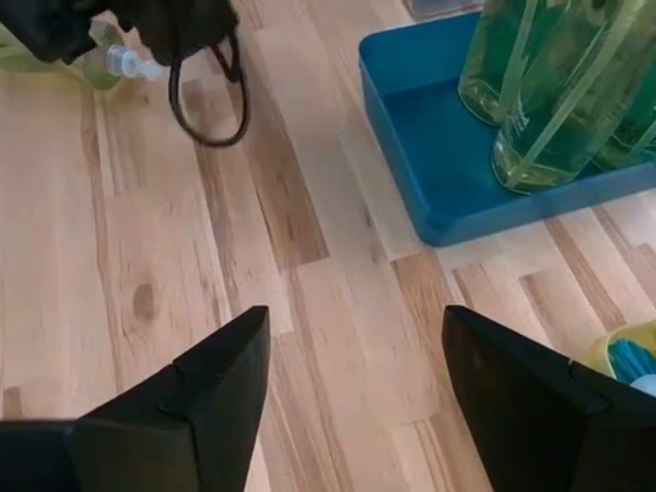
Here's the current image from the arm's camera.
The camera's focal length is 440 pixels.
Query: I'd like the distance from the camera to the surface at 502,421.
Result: It's 8.0 centimetres away.
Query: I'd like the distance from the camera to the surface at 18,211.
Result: It's 38.8 centimetres away.
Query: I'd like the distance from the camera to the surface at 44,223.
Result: It's 38.2 centimetres away.
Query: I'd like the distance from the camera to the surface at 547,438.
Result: It's 6.7 centimetres away.
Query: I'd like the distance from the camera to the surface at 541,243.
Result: It's 36.2 centimetres away.
